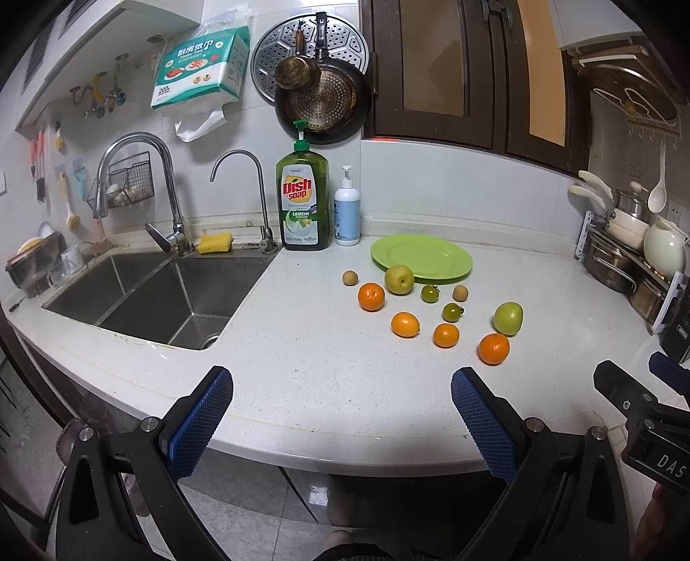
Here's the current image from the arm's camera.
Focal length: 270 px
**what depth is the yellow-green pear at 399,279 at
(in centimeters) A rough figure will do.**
About 42 cm.

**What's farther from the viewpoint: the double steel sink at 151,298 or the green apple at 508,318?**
The double steel sink.

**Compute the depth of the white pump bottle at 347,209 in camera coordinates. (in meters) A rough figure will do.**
About 0.57 m.

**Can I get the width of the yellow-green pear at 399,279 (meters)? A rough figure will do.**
About 0.05 m.

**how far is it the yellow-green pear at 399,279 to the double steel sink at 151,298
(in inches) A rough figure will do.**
About 24 in.

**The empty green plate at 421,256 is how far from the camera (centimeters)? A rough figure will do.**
About 57 cm.

